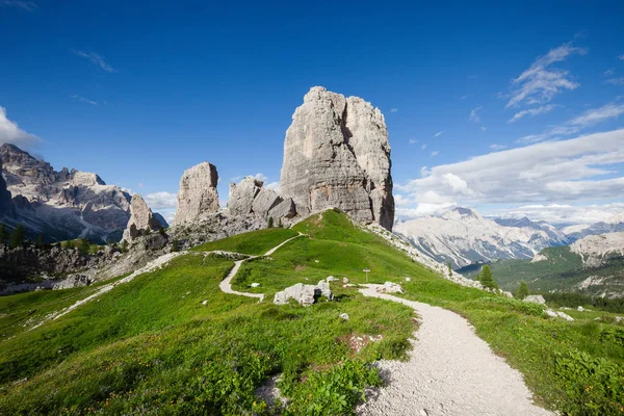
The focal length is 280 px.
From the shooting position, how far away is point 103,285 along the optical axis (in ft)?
186

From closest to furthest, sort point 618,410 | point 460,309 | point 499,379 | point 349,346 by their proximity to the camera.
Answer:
point 618,410 < point 499,379 < point 349,346 < point 460,309

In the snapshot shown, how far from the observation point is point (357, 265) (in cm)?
6256

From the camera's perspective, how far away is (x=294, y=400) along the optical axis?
10.4 meters

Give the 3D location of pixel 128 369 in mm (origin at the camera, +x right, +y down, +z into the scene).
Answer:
(-7938, 6994, 11914)

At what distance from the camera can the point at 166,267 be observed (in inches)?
1978

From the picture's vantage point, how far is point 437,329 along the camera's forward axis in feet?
64.6

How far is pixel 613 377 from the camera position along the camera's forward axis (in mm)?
10289

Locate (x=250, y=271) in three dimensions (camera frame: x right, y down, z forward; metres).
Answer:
(-10.23, 10.58, 45.56)

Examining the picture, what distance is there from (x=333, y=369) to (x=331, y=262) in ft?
175

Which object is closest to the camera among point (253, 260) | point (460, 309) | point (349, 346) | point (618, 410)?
point (618, 410)

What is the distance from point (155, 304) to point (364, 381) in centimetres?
3361

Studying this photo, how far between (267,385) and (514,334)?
14.8 m

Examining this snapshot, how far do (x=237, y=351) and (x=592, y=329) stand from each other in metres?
18.7

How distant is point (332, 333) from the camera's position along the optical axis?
17.2 meters

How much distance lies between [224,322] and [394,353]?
11641mm

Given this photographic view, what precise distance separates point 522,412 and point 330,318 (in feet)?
37.7

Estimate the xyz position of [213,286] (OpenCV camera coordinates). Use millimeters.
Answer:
(-13768, 11000, 38594)

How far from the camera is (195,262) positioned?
174 ft

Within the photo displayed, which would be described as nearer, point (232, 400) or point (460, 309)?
point (232, 400)

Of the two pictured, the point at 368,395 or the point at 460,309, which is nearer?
the point at 368,395

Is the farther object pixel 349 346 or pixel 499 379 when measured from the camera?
pixel 349 346

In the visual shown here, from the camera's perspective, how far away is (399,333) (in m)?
17.6
